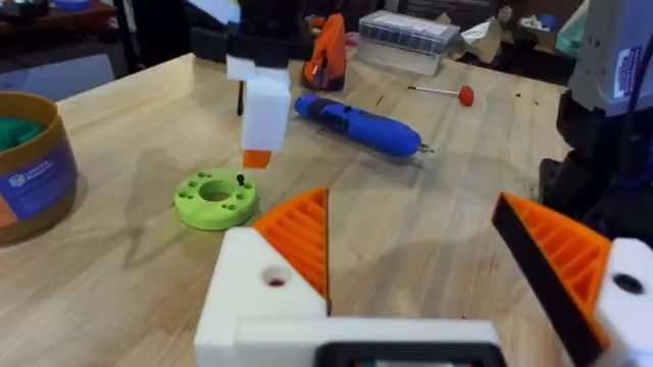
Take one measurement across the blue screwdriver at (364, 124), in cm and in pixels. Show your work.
True span ≈ 4.4 cm
Edges: (359, 141), (368, 112)
Apparent span = √((368 - 359)² + (141 - 112)²) = 30 px
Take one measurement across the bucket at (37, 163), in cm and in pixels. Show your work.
True span ≈ 14.0 cm
Edges: (38, 96), (38, 232)
Apparent span = 232 - 96 = 136 px
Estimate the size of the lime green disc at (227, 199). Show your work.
True span ≈ 8.6 cm
Edges: (174, 199), (257, 199)
Apparent span = 257 - 174 = 83 px
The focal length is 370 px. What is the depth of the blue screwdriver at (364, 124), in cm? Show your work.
Depth = focal length × true span / apparent span = 370 × 4.4 / 30 = 54.3 cm
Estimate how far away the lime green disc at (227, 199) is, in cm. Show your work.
Depth = focal length × true span / apparent span = 370 × 8.6 / 83 = 38.3 cm
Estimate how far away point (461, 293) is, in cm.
35.3
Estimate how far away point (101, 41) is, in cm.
268.2
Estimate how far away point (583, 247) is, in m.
0.16
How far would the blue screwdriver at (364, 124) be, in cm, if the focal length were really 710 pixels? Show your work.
Depth = focal length × true span / apparent span = 710 × 4.4 / 30 = 104.1 cm
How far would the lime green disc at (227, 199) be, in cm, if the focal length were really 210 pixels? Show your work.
Depth = focal length × true span / apparent span = 210 × 8.6 / 83 = 21.8 cm
